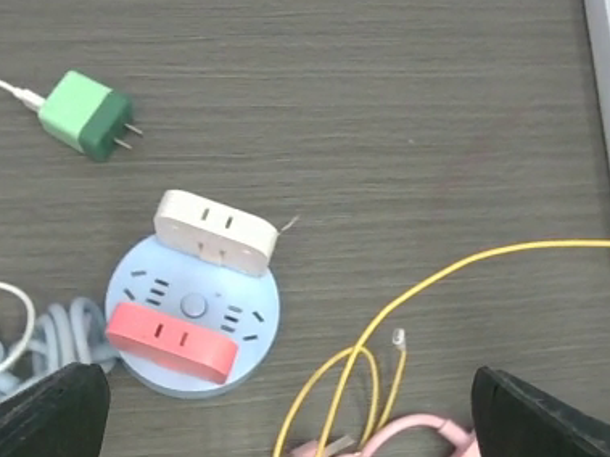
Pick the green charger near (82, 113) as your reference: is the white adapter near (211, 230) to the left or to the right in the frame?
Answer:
right
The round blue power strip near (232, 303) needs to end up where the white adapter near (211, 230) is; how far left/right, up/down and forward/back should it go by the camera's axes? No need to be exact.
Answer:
left by 1 centimetre, up by 4 centimetres, back by 5 centimetres
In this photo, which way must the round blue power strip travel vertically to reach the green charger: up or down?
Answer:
up
